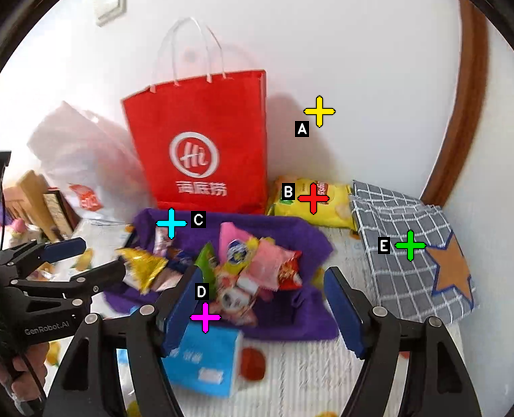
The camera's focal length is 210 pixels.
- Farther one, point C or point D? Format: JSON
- {"value": "point C"}
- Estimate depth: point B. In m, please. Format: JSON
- {"value_m": 0.394}
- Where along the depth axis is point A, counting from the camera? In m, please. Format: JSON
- {"value_m": 0.362}
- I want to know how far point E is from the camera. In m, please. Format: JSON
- {"value_m": 0.325}
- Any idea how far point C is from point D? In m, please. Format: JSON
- {"value_m": 0.208}
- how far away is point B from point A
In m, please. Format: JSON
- {"value_m": 0.176}
